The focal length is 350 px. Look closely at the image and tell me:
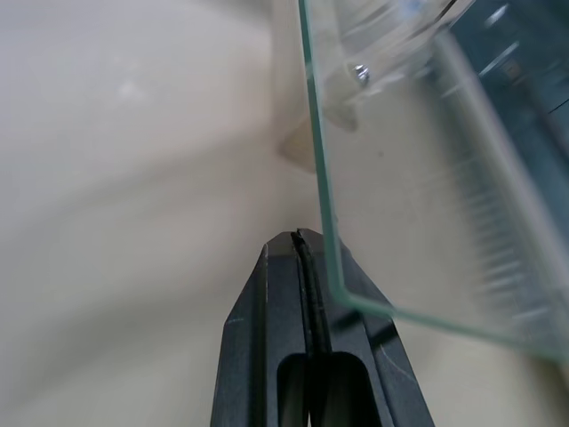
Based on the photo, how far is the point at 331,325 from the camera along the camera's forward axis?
0.062 meters

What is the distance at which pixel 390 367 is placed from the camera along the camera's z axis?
5.9cm

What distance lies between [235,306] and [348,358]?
0.024 metres

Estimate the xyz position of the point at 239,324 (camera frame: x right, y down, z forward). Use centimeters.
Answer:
(-0.8, 2.1, 6.4)

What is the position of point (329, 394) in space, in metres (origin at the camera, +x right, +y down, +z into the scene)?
(0.009, 0.032, 0.062)

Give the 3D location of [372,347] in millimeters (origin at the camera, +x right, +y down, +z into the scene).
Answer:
(16, 23, 61)

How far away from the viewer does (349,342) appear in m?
0.060

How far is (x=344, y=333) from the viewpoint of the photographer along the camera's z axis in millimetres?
62

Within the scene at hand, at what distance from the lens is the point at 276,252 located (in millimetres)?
77

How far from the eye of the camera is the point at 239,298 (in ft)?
0.233

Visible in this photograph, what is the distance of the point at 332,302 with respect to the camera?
6.6 cm

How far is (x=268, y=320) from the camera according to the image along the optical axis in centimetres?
6.2

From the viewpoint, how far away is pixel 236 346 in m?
0.061
